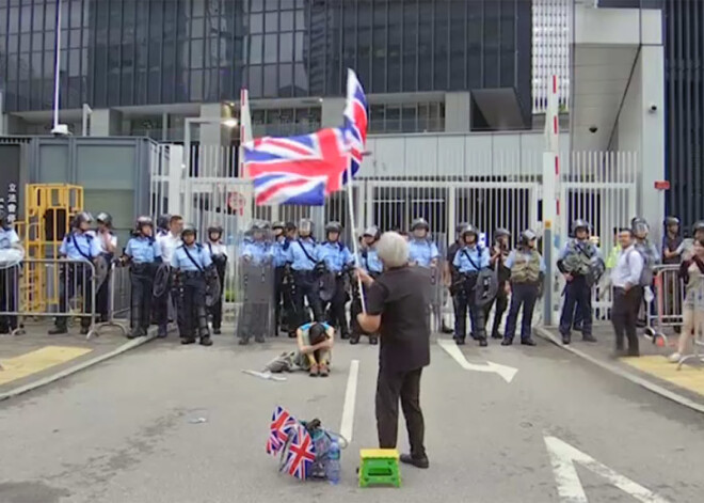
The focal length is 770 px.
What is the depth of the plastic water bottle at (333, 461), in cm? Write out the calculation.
Opposite edges: (334, 439), (332, 483)
Physical size ≈ 32.1 cm
Size in the image = √((334 − 332)² + (483 − 439)²) = 44 px
Depth = focal length × physical size / size in the image = 770 × 32.1 / 44 = 561.8 cm
